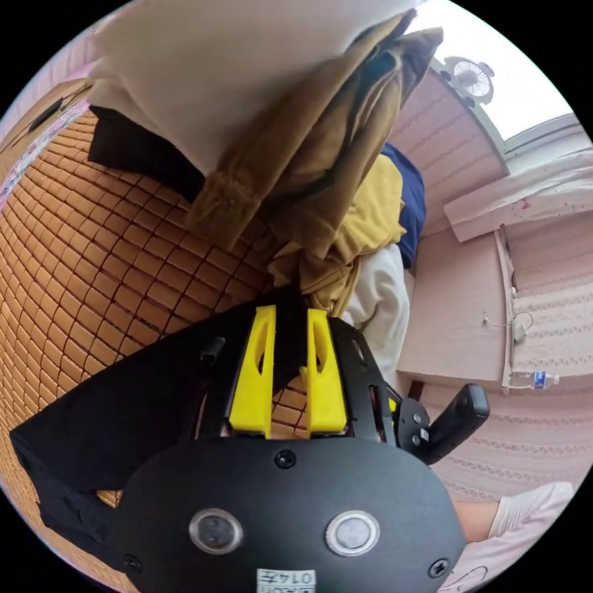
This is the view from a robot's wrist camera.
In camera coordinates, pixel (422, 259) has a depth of 151.5 cm.
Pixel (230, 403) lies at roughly 6.2 cm from the camera.
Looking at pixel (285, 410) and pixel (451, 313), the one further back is pixel (451, 313).
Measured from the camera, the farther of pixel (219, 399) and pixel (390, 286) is pixel (390, 286).
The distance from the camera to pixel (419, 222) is 39.6 cm.
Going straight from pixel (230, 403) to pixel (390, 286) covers 24.1 cm.
